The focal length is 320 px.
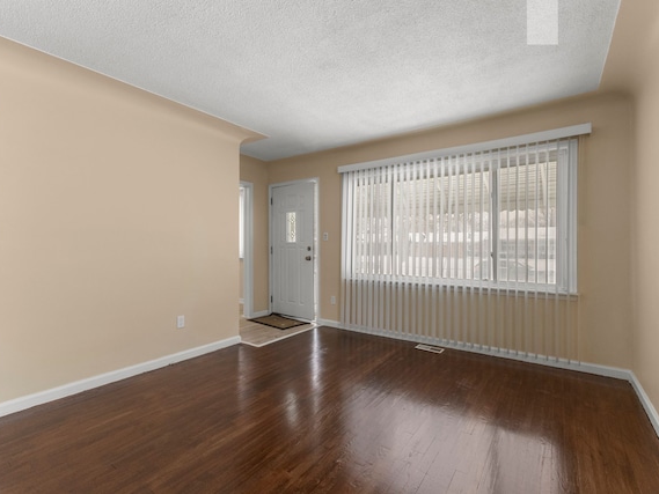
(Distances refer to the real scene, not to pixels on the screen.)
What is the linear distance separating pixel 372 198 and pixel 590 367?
2.84m

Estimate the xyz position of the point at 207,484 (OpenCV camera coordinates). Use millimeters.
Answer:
(-602, 1181, 1629)

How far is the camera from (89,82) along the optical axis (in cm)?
265

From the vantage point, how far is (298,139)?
13.6 feet

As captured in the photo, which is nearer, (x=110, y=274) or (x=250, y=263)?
(x=110, y=274)

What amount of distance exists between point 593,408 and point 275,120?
375cm

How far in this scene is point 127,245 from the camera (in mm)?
2972

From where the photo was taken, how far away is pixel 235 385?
276 centimetres

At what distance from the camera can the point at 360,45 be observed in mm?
2154

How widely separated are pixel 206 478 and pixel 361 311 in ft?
9.58

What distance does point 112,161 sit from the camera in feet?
9.40

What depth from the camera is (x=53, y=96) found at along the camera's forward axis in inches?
99.2

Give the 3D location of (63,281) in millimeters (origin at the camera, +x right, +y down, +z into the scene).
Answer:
(-2065, 270, 2573)

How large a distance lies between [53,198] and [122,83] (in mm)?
1079

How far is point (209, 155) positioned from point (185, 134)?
12.4 inches

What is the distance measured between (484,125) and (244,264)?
384cm

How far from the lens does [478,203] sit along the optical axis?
3419 millimetres

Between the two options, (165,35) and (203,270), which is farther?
(203,270)

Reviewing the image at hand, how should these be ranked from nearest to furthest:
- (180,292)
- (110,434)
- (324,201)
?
(110,434) < (180,292) < (324,201)

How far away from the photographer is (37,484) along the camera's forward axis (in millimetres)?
1646

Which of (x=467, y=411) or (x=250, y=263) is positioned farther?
(x=250, y=263)

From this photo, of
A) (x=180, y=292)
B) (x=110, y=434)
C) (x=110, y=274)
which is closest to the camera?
(x=110, y=434)

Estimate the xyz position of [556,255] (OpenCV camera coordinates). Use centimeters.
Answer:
(214, 8, 301)
